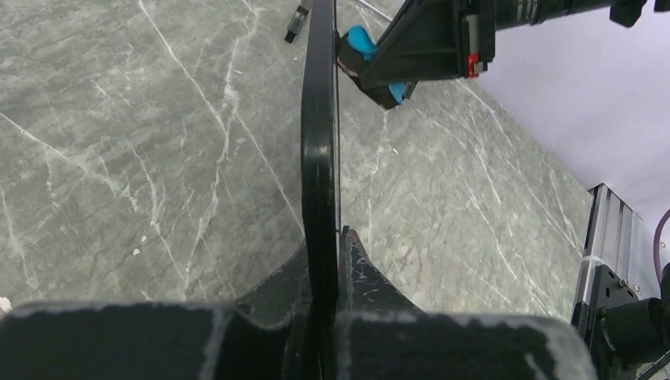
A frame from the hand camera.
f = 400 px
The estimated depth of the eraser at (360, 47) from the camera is 311 millimeters.
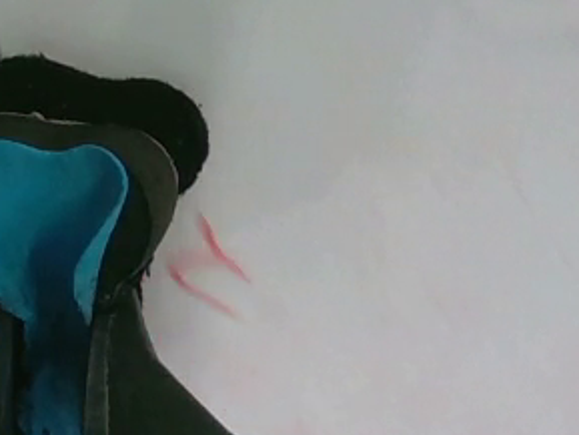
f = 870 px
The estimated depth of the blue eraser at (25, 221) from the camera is 116 millimeters.
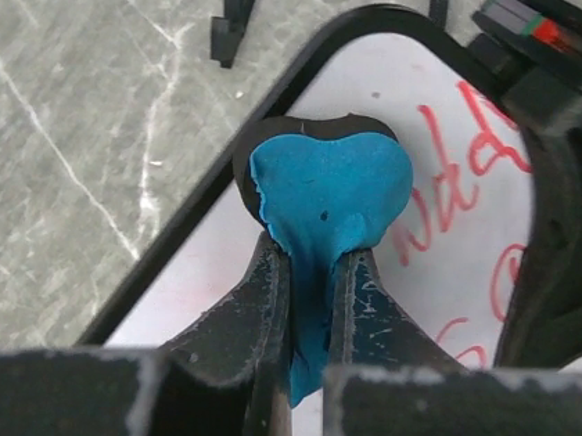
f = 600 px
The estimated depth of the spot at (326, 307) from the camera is 96 millimeters.
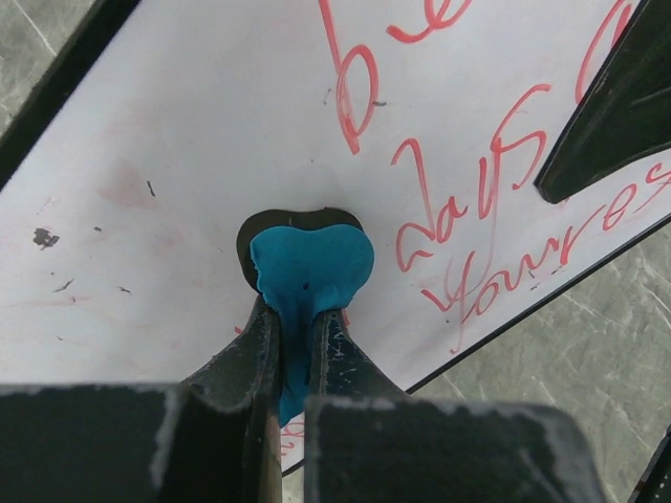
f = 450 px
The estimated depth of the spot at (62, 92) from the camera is 93 millimeters.
